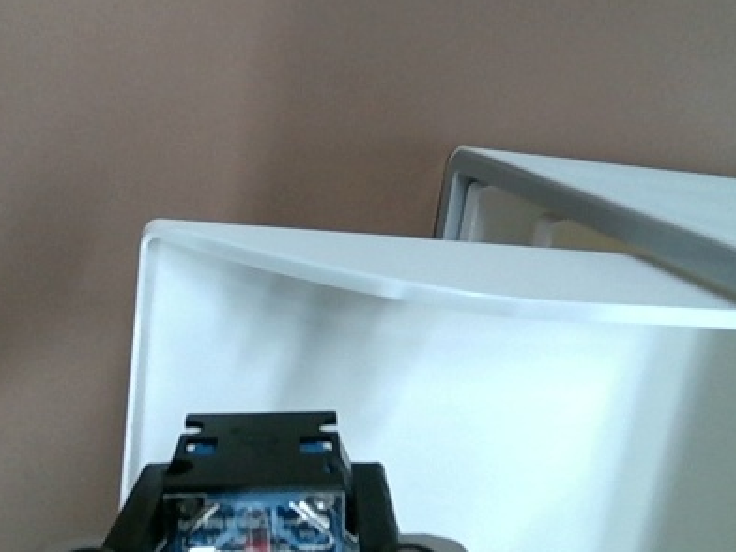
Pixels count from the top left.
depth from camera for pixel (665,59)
393 millimetres
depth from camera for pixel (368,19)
338 millimetres
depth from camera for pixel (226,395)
211 millimetres
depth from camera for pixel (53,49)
301 millimetres
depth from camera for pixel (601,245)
261 millimetres
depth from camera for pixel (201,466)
137 millimetres
